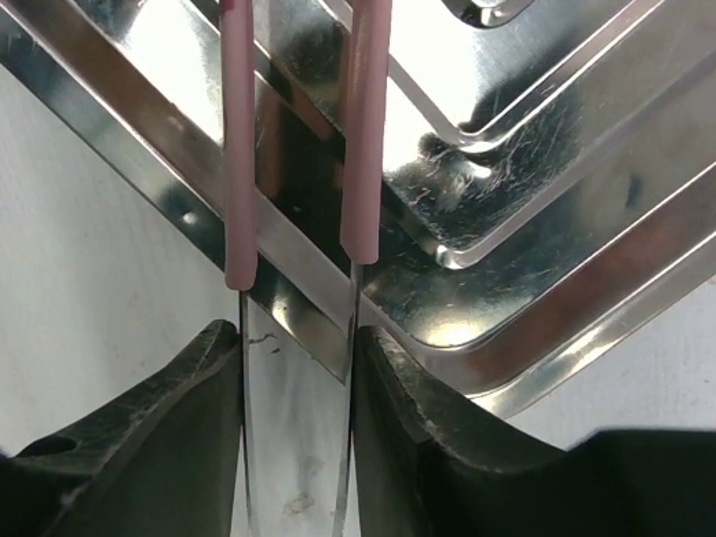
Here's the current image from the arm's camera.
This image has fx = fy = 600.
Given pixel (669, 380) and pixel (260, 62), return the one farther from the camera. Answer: pixel (669, 380)
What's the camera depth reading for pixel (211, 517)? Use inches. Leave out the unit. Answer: 3.1
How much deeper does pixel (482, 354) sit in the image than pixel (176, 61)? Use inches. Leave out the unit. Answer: 1.3
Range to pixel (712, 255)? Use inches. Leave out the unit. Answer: 6.5
